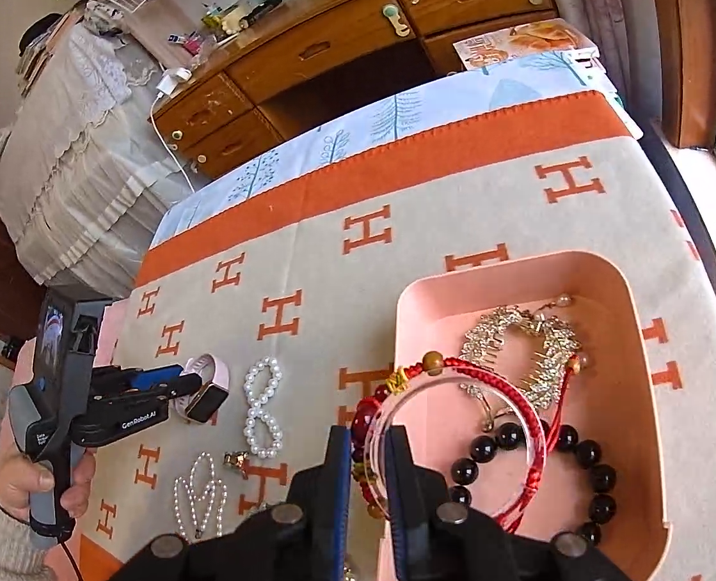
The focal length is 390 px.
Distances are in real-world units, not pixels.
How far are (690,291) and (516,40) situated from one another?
632 mm

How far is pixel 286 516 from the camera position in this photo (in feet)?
0.233

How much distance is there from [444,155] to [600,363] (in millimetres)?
233

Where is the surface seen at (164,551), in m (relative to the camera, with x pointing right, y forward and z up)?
(-0.039, 0.057, -0.050)

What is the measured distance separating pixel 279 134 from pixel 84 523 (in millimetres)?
1085

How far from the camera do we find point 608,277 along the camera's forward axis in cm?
17.7

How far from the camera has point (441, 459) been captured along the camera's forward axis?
206 millimetres

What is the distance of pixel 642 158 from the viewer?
23.6 cm

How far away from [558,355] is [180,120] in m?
1.225

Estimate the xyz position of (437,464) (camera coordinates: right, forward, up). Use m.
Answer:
(0.046, 0.205, -0.099)

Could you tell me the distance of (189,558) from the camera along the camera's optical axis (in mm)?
59

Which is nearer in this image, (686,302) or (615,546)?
(615,546)

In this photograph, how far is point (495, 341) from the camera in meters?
0.220

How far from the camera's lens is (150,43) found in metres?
1.039

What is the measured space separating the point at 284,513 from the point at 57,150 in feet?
5.726

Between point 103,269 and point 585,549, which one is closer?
point 585,549

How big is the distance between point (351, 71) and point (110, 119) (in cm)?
85.0

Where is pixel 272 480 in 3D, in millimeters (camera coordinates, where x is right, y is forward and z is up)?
(-64, 256, -138)

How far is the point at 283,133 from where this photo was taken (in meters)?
1.111

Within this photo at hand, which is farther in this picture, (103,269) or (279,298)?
(103,269)

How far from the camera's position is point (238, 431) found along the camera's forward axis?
29.6 cm

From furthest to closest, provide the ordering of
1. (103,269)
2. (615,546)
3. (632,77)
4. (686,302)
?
(103,269)
(632,77)
(686,302)
(615,546)

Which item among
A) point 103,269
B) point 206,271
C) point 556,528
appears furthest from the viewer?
point 103,269
